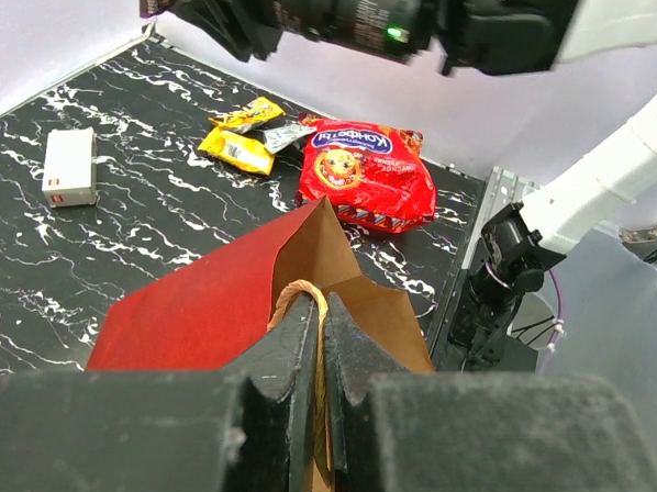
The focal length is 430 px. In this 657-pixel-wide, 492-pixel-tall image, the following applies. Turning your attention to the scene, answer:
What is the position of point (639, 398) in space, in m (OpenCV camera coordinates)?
(0.398, 0.195, 0.545)

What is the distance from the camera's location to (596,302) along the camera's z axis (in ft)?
2.082

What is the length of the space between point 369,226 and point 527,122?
12.95 inches

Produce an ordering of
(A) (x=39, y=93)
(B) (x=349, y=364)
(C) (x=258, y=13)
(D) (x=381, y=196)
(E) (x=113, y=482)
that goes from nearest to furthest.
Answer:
(E) (x=113, y=482) → (B) (x=349, y=364) → (C) (x=258, y=13) → (D) (x=381, y=196) → (A) (x=39, y=93)

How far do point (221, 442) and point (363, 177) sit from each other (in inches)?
23.30

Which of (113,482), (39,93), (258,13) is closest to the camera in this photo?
(113,482)

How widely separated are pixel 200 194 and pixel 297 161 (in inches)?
6.63

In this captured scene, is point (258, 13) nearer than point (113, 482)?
No

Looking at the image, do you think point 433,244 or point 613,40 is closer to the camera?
point 613,40

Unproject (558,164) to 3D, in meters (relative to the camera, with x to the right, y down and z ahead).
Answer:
(0.390, -0.139, 0.727)

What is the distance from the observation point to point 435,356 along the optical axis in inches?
20.79

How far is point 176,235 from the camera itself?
22.17 inches

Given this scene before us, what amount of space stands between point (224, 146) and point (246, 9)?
0.399 m

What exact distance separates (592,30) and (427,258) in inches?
15.43

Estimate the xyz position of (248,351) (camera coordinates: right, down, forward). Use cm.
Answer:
(-1.7, 2.2, 9.0)

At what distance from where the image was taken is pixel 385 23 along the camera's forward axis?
24.7 cm

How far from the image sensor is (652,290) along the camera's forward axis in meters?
0.672

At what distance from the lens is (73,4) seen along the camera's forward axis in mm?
699

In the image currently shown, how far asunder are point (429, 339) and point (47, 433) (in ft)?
1.775

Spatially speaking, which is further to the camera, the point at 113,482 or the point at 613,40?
the point at 613,40

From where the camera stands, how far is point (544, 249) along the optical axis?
47.2cm

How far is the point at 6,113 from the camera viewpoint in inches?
25.27

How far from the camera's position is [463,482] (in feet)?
0.093
